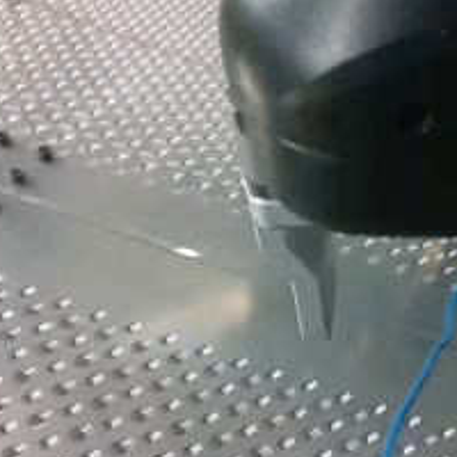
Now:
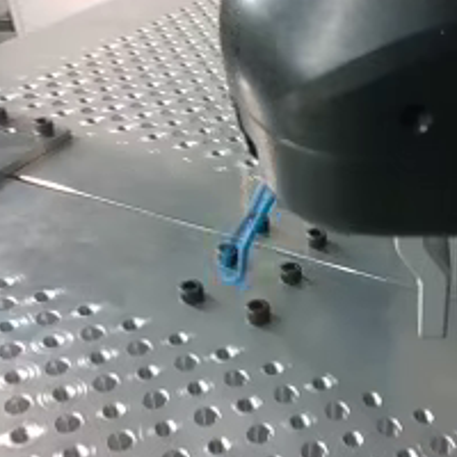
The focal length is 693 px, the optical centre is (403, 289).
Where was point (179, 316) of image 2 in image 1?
out of view
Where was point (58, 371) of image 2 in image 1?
out of view
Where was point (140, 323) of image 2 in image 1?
out of view
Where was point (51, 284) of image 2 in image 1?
out of view
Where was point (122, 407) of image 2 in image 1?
out of view
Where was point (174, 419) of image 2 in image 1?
out of view
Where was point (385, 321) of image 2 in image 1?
[55, 240]
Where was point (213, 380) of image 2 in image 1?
out of view
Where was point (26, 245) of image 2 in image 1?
out of view
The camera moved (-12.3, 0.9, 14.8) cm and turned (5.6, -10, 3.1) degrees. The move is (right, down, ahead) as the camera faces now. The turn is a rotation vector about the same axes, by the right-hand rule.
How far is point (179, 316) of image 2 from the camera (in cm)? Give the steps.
Match in image 1: out of view, so can't triangulate
Depth ~ 28.1 cm
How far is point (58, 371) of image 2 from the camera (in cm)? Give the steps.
Match in image 1: out of view, so can't triangulate
Depth ~ 25.2 cm
